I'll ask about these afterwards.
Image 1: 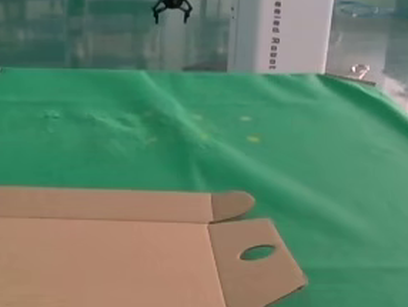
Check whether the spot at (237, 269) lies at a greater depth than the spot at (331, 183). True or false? False.
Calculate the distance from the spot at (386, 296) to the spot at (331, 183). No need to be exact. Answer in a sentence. A straight line from the spot at (386, 296) to the spot at (331, 183) would be 16 cm long.
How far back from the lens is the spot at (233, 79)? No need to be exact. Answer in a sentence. The camera sees the spot at (233, 79) at a depth of 80 cm.
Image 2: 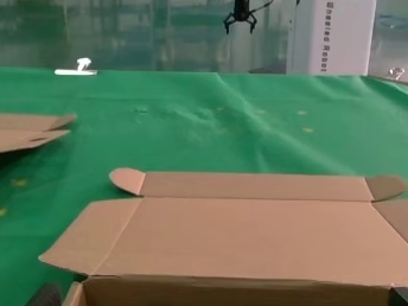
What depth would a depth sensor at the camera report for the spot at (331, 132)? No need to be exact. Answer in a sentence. The image puts the spot at (331, 132) at a depth of 60 cm.
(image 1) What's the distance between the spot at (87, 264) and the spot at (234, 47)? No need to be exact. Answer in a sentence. The segment joining the spot at (87, 264) and the spot at (234, 47) has a length of 155 cm.
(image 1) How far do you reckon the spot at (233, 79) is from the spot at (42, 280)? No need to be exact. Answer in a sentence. The Euclidean distance from the spot at (233, 79) to the spot at (42, 280) measures 51 cm.
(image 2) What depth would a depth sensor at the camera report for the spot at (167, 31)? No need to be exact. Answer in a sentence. The range from the camera to the spot at (167, 31) is 402 cm.
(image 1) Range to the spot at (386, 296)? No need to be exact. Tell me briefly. The spot at (386, 296) sits 40 cm from the camera.
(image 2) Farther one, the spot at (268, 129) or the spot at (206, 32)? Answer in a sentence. As for the spot at (268, 129) and the spot at (206, 32), the farther away is the spot at (206, 32).
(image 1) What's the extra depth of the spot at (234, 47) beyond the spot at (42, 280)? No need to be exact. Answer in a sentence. From the camera, the spot at (234, 47) is more distant than the spot at (42, 280) by 151 cm.
